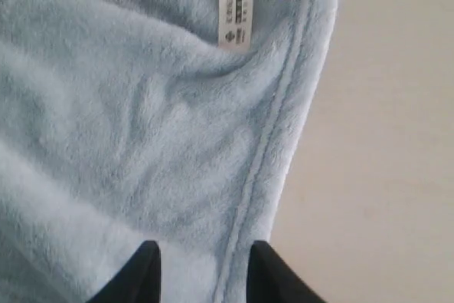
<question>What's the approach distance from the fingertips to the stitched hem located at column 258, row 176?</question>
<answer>roughly 4.7 inches</answer>
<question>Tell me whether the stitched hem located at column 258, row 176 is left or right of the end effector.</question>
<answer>right</answer>
